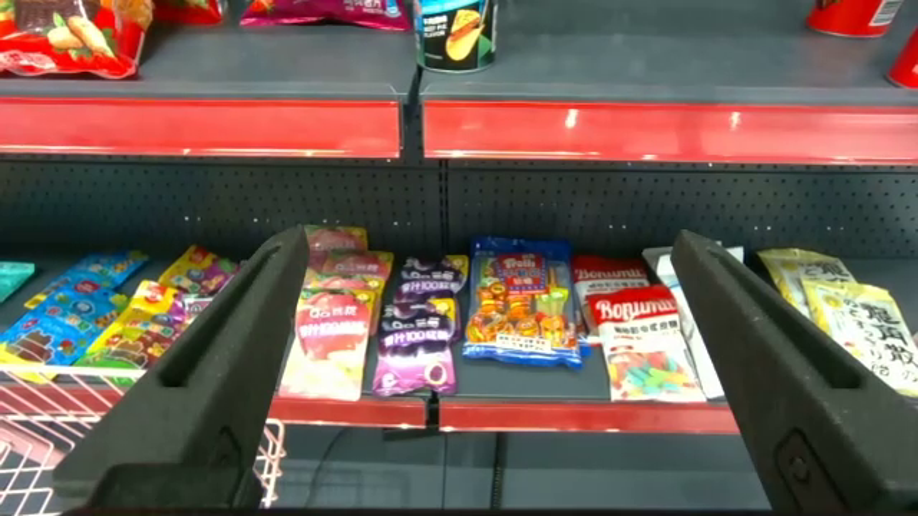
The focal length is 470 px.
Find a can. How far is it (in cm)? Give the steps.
Position in the image: (453, 22)
Opposite edges: (416, 36), (495, 36)
Size in pixels = 495 − 416 = 79 px
Physical size ≈ 6.1 cm
Depth = focal length × physical size ÷ size in pixels = 470 × 6.1 ÷ 79 = 36.3 cm
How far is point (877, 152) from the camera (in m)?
0.33
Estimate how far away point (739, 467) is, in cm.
96.2
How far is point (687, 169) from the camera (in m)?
0.70
